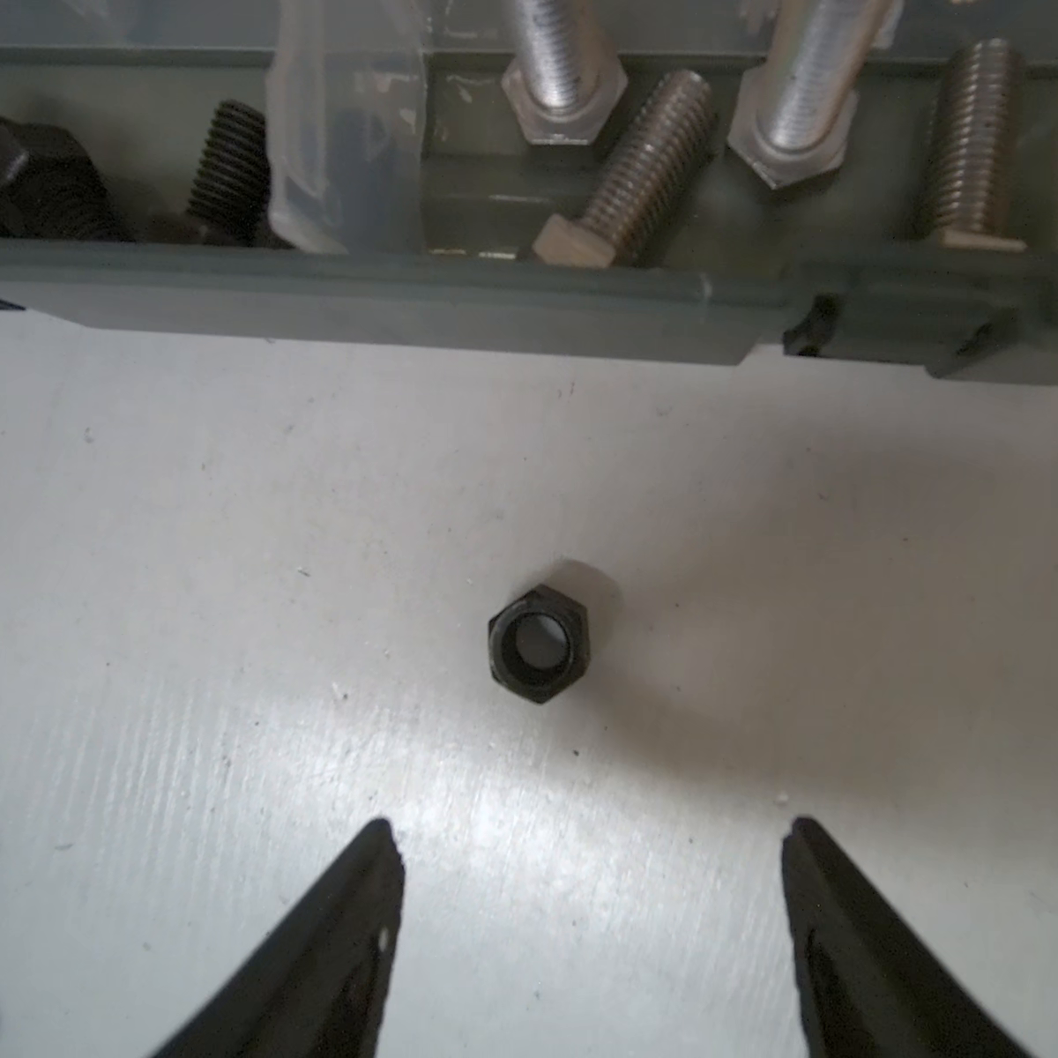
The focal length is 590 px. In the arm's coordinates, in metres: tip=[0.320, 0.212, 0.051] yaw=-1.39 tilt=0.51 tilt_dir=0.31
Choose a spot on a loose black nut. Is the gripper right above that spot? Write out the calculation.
Loose black nut: at (538, 650)
Going straight down, the gripper lands at: (598, 770)
Offset right in the picture ≈ -0.013 m
Offset up in the picture ≈ 0.026 m
Picture right, in the arm's axes = (cos(yaw), sin(yaw)) = (cos(-1.39), sin(-1.39)) = (0.180, -0.984)
Picture up, in the arm's axes = (-sin(yaw), cos(yaw)) = (0.984, 0.180)
Move = offset right * picture right + offset up * picture up = -0.013 * (0.180, -0.984) + 0.026 * (0.984, 0.180) = (0.023, 0.017) m
New position = tip + move = (0.320, 0.212) + (0.023, 0.017) = (0.343, 0.229) m
Distance to move = sqrt(0.023^2 + 0.017^2) = 0.029 m
Lined up (within 0.02 m)? 0.029 >= 0.02, so no
